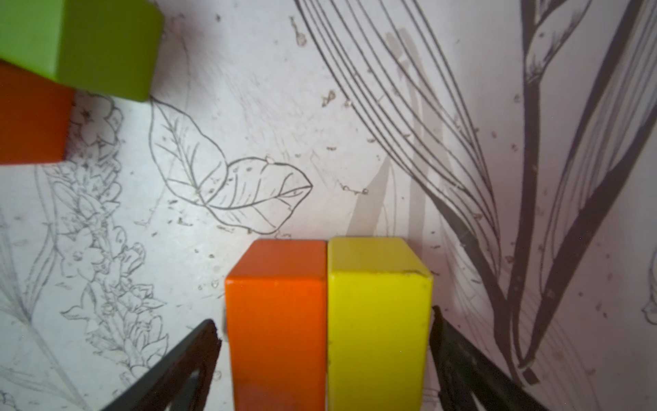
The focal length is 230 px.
To have a horizontal scan of the image reach the orange brick seen at <277, 278> only after the yellow block seen at <379, 278>, should it begin at the right or left edge?
right
If you traced a finger across the picture starting from its left side, would it hit the yellow block seen at <379, 278> after the orange brick seen at <277, 278>?
yes
